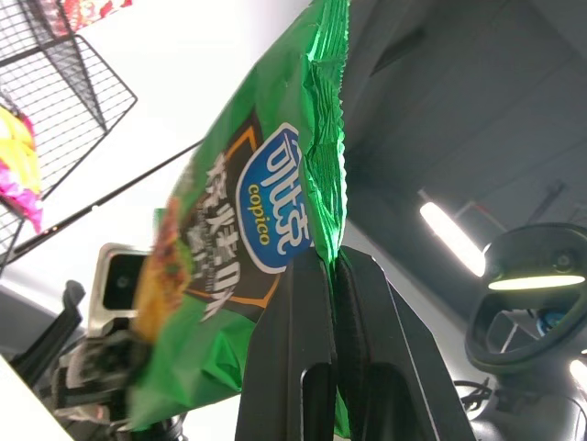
Prompt: Determine whether point column 361, row 425 is located at a distance greater than 2.9cm from the camera. Answer yes or no.
Response: Yes

Prompt: Determine whether point column 550, row 409 is located at a distance greater than 40cm from the camera. Answer yes or no.
Response: No

Prompt: Determine whether point column 249, row 280 is located at a distance greater than 5.7cm from the camera. Answer yes or no.
Response: Yes

Prompt: Determine whether point column 362, row 273 is located at a distance greater than 10cm from the camera. Answer yes or no.
Response: No

Prompt: Determine whether point column 320, row 283 is located at a distance greater than 4cm from the camera. Answer yes or no.
Response: Yes

Prompt: Determine whether point column 227, row 130 is located at a distance greater than 7.6cm from the camera. Answer yes or no.
Response: Yes

